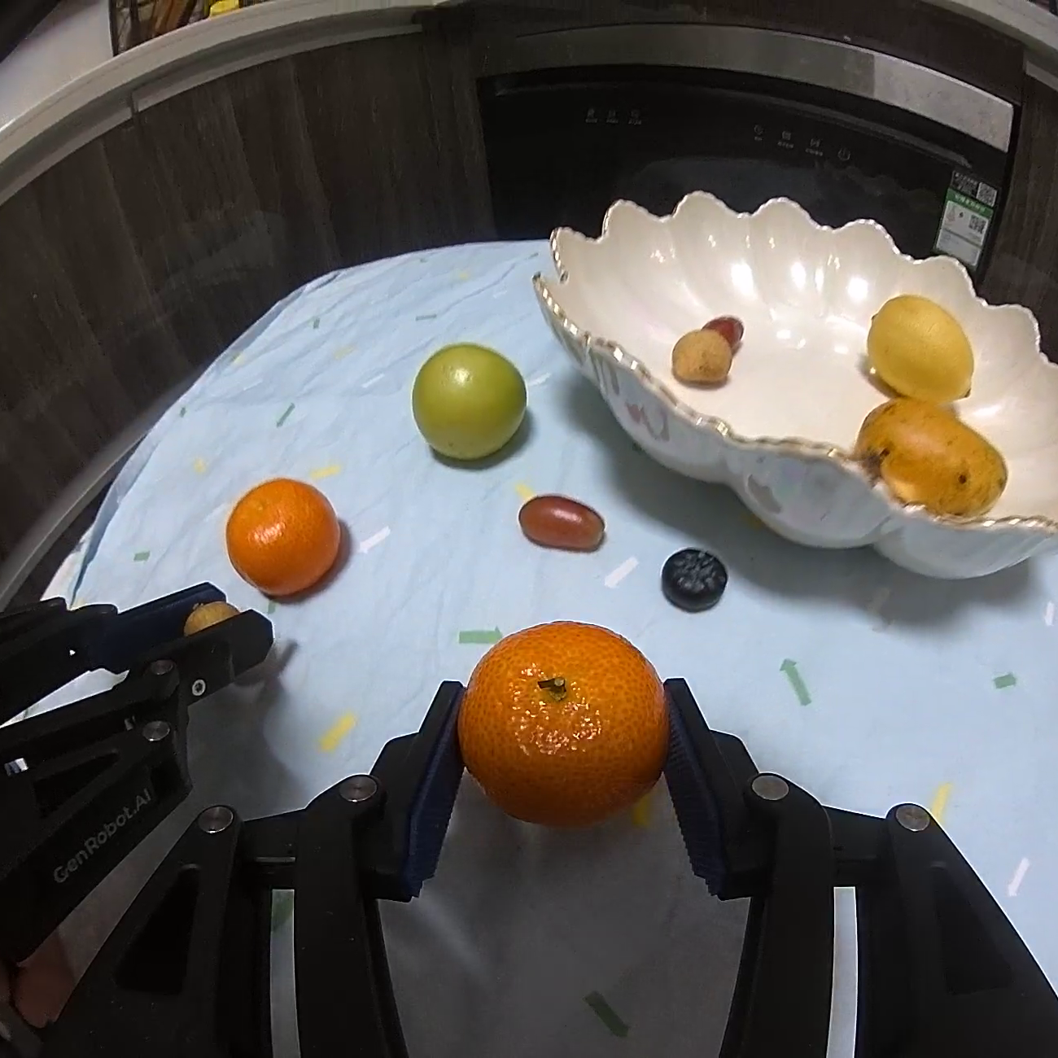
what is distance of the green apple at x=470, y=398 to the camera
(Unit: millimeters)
I'd estimate 184 millimeters.
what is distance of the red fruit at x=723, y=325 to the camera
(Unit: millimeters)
I'd estimate 226 millimeters.
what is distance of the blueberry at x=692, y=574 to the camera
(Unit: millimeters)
I'd estimate 159 millimeters.
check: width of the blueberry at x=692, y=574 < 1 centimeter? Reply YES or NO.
NO
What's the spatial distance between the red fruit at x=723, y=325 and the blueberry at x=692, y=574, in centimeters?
Roughly 14.7 centimeters.
